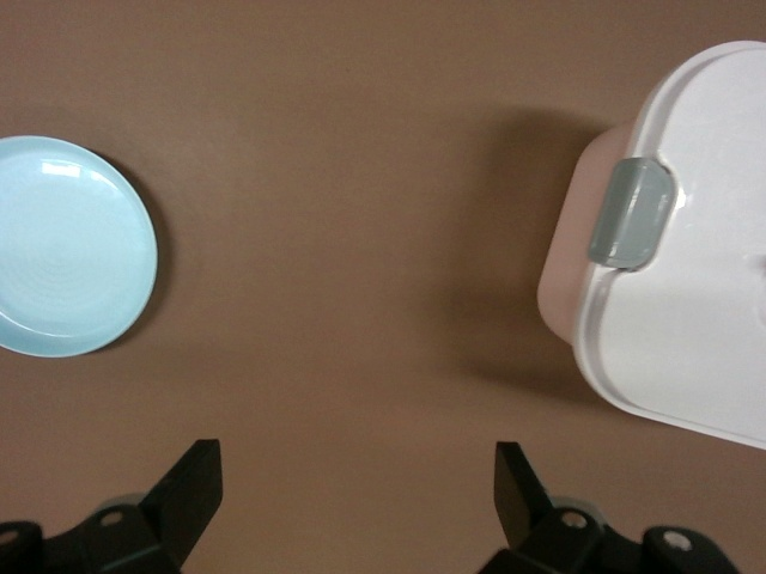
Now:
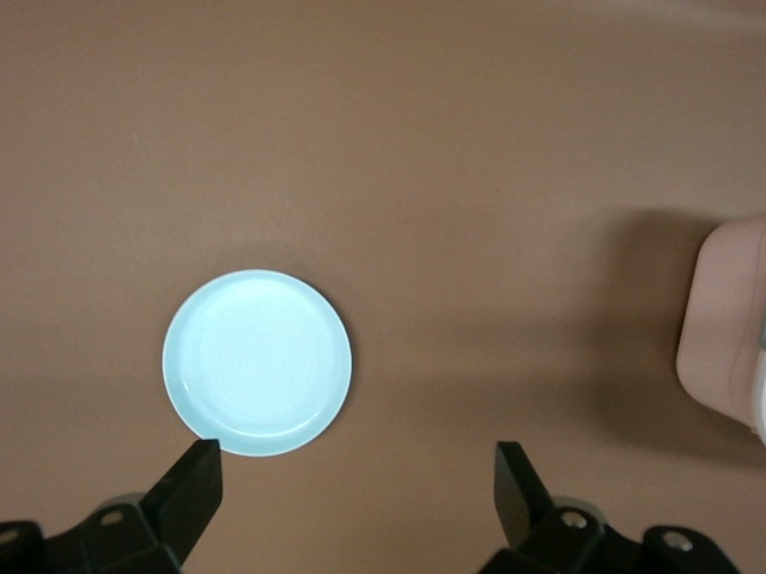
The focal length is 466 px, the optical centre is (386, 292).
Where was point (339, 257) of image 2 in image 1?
[152, 133]
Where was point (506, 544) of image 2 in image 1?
on the gripper
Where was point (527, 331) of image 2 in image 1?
[372, 240]
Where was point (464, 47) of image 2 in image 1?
out of view
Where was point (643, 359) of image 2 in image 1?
[504, 283]
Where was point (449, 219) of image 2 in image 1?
[287, 97]
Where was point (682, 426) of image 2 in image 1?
[541, 360]
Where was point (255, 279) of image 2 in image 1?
[46, 150]
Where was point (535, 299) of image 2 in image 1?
[384, 203]
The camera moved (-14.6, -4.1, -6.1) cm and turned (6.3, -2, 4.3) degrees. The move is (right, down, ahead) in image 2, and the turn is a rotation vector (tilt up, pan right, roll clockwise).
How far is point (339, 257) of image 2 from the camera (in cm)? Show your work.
Same point in image 1: (152, 133)
Lens distortion: small
Without the rotation = (152, 133) rotated by (-6.3, 2, -4.3) degrees = (169, 207)
Parallax in x = 169 - 339 = -170 px
Pixels from centre = 169 - 386 = -217 px
Depth = (focal length * move right - pixels from centre * move ahead) / parallax = (466 * (-14.6) - (-217) * (-6.1)) / (-170) = (-6803.6 - 1323.7) / (-170) = -8127.3 / (-170) = 47.8 cm
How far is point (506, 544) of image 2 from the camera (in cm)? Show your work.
Same point in image 1: it moves with the camera, so can't triangulate
Depth: about 49.3 cm
